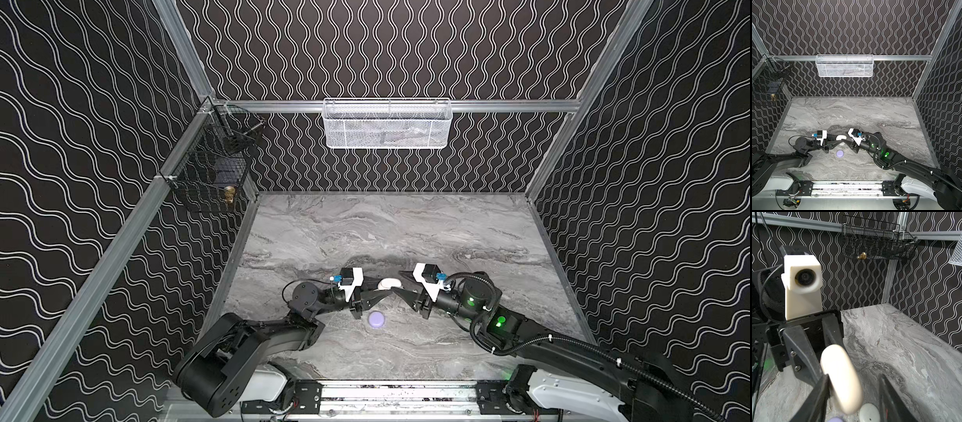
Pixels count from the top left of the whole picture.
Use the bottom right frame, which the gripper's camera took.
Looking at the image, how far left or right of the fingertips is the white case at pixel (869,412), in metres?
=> For the white case at pixel (869,412): 0.040 metres to the right.
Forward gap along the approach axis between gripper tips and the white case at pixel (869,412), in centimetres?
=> It's 8.6 centimetres.
